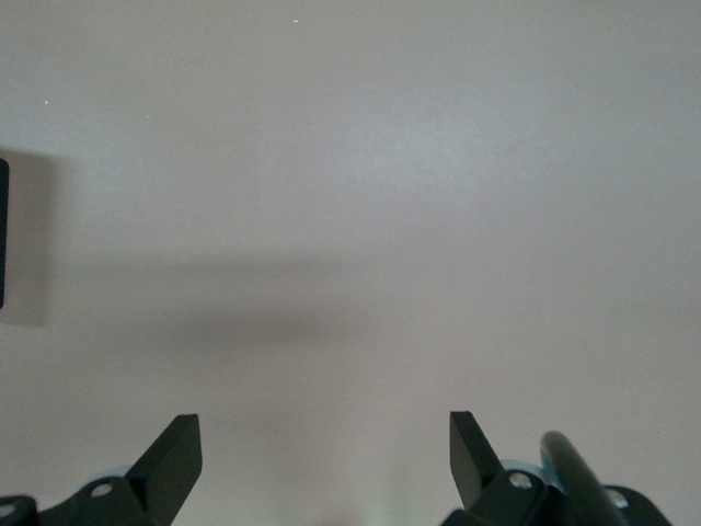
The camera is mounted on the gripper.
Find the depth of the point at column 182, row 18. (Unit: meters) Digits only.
0.567
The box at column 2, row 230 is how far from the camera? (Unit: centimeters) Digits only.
60.5
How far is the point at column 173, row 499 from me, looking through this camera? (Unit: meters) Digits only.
0.129
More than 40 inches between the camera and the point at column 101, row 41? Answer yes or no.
No.
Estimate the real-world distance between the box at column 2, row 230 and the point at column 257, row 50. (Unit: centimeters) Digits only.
44.8
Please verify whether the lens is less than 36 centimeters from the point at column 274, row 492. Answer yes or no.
No.
